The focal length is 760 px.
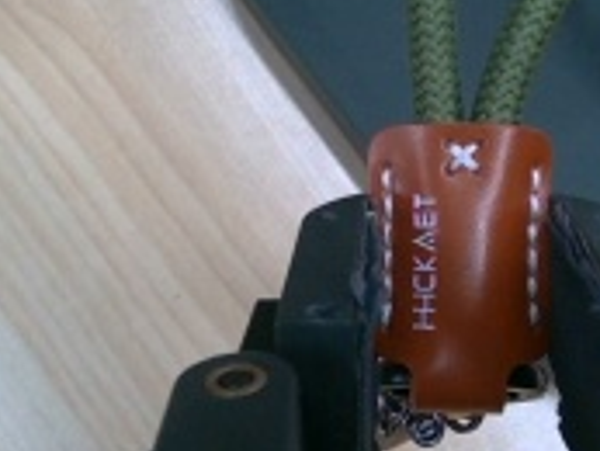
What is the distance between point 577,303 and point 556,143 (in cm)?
20.1

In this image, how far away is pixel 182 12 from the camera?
281 millimetres

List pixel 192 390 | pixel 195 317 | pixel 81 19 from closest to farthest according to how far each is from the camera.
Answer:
pixel 192 390 → pixel 195 317 → pixel 81 19

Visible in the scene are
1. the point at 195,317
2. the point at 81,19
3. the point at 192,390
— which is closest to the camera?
the point at 192,390

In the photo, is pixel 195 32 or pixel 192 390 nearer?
pixel 192 390

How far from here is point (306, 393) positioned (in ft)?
0.240

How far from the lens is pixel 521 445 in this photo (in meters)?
0.243

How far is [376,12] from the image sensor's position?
27.4cm

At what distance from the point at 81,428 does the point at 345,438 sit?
20.4 centimetres

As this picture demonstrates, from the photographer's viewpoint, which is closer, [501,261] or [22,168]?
[501,261]

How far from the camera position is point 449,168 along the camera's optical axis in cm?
8.2

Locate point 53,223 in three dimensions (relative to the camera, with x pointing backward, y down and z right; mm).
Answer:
(-272, -1, -83)

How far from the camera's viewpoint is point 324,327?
0.235 ft

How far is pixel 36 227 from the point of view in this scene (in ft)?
0.892

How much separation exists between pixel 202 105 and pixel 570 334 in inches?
8.37

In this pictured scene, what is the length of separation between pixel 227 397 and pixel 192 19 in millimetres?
233

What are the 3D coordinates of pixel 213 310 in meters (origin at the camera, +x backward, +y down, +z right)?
(-0.261, 0.029, -0.028)

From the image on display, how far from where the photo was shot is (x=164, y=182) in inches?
10.65

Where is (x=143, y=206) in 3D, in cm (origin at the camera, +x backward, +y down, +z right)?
(-26.9, -0.7, -5.2)

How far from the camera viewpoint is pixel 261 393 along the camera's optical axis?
0.068 meters

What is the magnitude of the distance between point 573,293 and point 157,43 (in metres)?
0.229

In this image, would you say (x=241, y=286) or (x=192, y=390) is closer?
(x=192, y=390)
